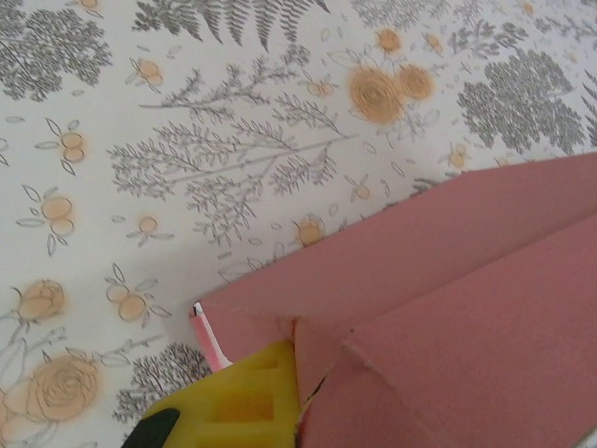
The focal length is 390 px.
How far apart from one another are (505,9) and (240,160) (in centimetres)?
31.9

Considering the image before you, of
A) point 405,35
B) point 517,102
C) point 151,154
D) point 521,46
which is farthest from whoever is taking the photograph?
point 521,46

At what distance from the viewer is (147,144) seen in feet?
0.70

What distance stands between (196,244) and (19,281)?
0.266 feet

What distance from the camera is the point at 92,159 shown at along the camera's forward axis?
7.88 inches

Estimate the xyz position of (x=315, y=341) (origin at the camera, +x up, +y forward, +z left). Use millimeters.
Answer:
(-24, 82, -4)

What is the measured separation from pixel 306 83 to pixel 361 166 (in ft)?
0.22

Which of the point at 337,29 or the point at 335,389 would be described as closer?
the point at 335,389

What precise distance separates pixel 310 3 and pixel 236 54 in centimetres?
8.0

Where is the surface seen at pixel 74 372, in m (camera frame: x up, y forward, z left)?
(-0.067, 0.173, 0.101)

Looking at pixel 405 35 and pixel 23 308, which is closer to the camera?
pixel 23 308

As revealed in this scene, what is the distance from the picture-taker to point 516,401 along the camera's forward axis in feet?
0.18

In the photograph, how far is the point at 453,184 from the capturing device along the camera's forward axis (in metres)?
0.25

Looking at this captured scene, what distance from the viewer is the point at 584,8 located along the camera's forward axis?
421mm

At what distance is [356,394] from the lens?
0.227ft

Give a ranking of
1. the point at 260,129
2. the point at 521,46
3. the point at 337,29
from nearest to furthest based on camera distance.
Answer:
the point at 260,129, the point at 337,29, the point at 521,46

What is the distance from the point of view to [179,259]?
0.20 metres

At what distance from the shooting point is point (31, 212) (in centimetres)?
18.4

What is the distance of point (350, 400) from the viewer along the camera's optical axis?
0.07 meters

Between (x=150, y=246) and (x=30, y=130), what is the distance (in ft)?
0.28

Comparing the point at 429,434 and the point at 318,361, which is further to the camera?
the point at 318,361

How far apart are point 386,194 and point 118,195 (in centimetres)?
16.3

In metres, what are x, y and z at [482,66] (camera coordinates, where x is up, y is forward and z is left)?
(0.136, 0.333, -0.158)
